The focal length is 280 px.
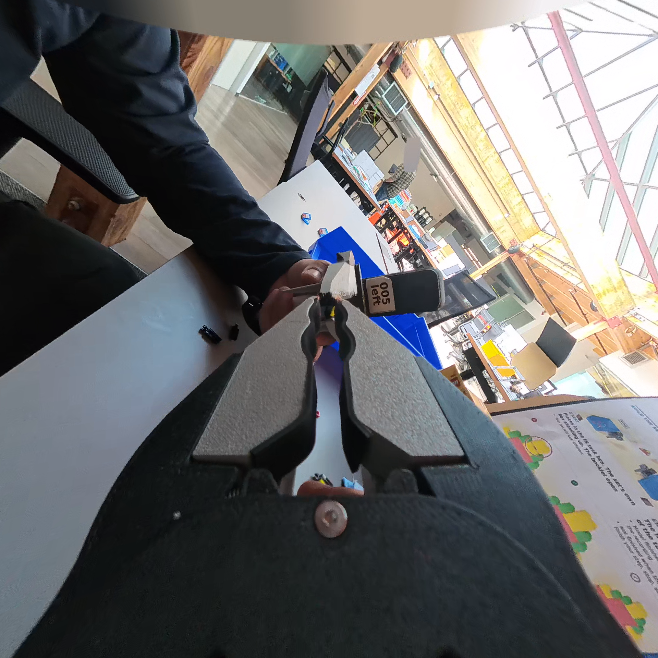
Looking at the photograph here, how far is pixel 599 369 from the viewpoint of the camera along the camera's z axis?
4921 millimetres

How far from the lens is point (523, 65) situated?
4.154 meters

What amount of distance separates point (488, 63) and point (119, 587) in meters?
6.223

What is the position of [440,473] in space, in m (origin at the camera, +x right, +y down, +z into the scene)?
(0.025, 0.032, 0.061)

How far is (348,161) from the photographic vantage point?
315.5 cm

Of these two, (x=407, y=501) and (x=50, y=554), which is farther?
(x=50, y=554)

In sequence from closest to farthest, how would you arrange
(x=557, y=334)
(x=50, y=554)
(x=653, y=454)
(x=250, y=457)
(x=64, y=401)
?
(x=250, y=457) → (x=50, y=554) → (x=64, y=401) → (x=653, y=454) → (x=557, y=334)

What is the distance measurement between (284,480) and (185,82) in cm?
41.0

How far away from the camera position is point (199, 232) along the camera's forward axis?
332 mm

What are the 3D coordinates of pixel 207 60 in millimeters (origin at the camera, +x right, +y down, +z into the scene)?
(-342, -755, 775)

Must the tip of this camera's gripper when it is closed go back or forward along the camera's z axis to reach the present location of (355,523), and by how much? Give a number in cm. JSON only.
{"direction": "back", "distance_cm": 10.3}

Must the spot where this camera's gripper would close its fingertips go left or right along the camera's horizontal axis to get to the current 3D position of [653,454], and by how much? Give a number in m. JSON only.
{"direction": "right", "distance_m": 0.395}

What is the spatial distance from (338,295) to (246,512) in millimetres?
133

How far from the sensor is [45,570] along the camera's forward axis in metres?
0.128

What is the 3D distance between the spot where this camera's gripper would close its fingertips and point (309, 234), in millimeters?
604

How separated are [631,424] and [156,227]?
168.5 centimetres

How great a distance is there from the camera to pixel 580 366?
482.4 centimetres

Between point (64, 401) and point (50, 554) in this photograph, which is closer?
point (50, 554)

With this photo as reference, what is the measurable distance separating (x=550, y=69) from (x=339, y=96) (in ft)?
11.651

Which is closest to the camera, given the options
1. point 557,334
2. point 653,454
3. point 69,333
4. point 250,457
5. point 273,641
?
point 273,641

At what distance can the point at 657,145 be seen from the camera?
4.478 meters

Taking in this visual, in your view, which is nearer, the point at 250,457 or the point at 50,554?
the point at 250,457

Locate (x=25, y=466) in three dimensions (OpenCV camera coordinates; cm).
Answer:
(-15.6, 7.0, 14.1)

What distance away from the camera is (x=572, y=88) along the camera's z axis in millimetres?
4493

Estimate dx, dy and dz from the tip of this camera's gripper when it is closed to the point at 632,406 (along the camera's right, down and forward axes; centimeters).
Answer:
(42.3, 12.2, 23.2)

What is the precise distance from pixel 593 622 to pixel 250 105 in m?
5.787

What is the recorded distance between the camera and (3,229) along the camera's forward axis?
1.056ft
